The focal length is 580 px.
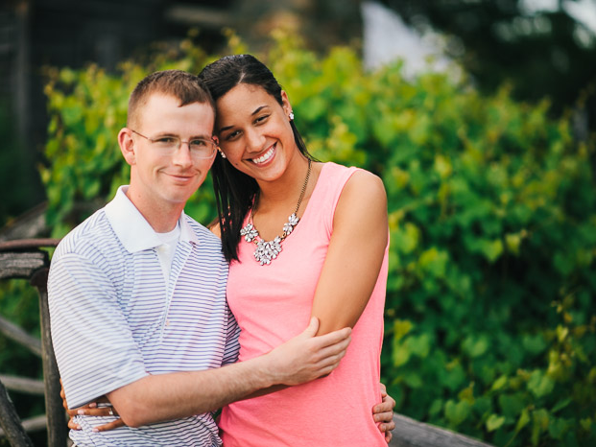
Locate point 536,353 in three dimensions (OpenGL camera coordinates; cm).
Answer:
(124, -67, -304)

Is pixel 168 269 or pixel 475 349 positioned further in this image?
pixel 475 349

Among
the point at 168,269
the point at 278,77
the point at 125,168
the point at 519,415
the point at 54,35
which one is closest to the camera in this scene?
the point at 168,269

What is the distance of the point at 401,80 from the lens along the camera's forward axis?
4761mm

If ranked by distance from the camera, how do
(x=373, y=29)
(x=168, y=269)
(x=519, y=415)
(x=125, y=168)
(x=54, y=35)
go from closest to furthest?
1. (x=168, y=269)
2. (x=519, y=415)
3. (x=125, y=168)
4. (x=54, y=35)
5. (x=373, y=29)

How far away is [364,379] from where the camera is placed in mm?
1831

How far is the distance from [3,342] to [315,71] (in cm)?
289

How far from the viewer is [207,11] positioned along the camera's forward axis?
10255 mm

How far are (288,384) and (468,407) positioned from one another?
112 centimetres

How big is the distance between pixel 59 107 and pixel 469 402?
9.26 feet

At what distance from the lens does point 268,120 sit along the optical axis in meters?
1.92

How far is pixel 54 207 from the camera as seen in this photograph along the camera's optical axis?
3326 millimetres

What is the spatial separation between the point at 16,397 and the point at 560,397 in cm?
292

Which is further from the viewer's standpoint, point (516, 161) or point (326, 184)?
point (516, 161)

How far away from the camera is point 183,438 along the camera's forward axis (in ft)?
5.58

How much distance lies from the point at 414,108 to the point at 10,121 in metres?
5.54

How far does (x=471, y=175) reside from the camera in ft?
11.5

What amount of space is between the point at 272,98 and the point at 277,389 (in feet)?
3.07

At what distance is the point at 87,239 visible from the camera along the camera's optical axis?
1569mm

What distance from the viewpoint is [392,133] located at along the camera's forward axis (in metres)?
3.49

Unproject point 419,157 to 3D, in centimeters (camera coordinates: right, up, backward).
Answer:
(76, 41, -365)

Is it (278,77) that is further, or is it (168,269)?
(278,77)

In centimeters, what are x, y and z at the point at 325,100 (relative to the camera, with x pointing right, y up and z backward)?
(18, 80, -377)
